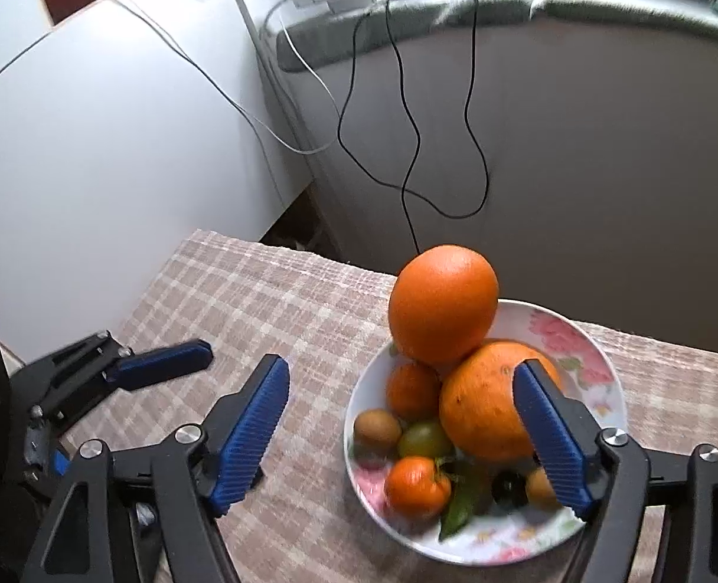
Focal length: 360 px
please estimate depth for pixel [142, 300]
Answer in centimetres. Pixel [142, 300] sits about 46 cm away.
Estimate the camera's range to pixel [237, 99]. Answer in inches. 21 in, roughly.
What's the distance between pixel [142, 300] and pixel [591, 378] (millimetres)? About 534 mm.
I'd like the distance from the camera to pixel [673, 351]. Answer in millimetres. Roughly 198 mm.
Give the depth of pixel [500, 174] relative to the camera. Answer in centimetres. About 50 cm.
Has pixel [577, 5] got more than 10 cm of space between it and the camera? Yes
